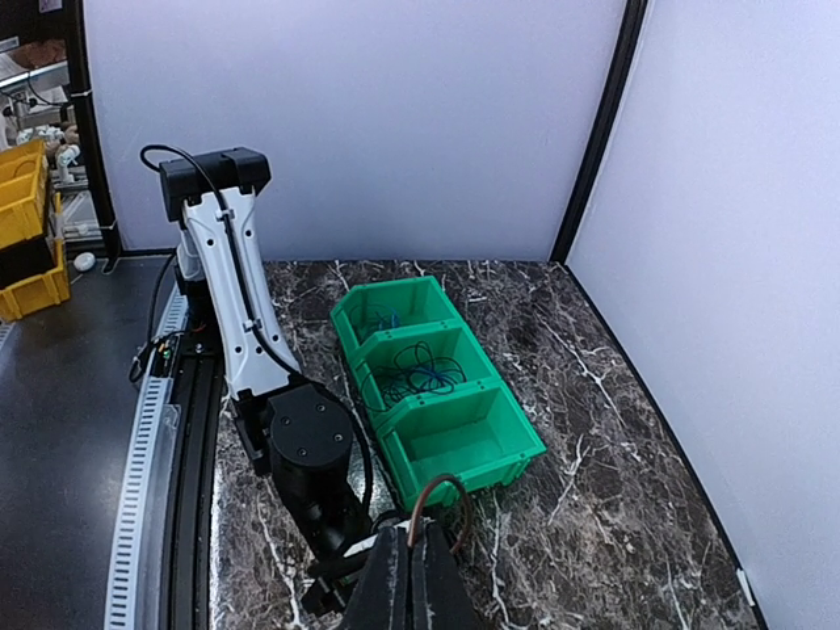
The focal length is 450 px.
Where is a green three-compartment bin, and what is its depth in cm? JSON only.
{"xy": [465, 427], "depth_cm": 63.0}
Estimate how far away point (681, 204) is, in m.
0.66
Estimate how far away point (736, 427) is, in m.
0.54
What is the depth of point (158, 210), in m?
0.80
